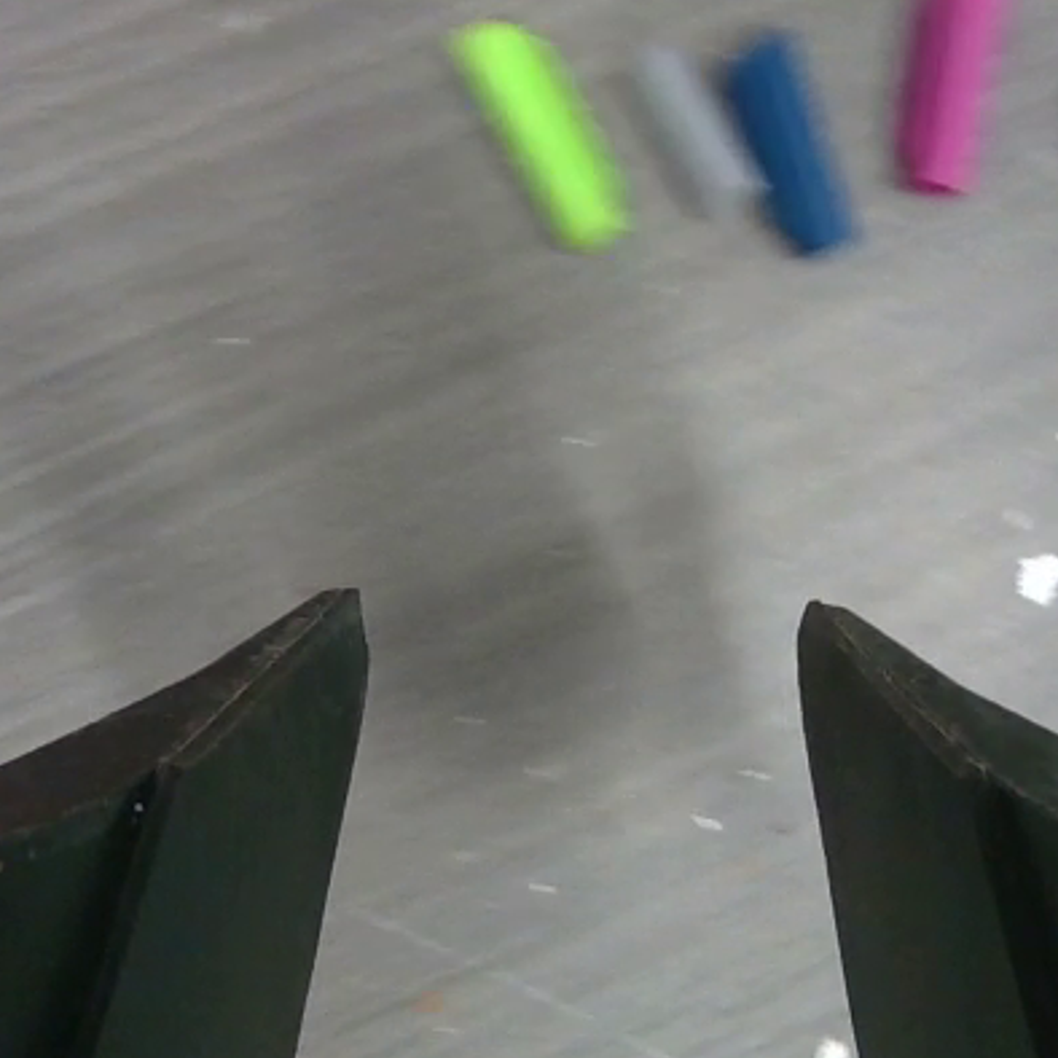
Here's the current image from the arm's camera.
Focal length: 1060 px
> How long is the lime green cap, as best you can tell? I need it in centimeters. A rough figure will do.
~4 centimeters
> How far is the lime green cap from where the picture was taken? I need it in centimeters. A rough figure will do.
~18 centimeters
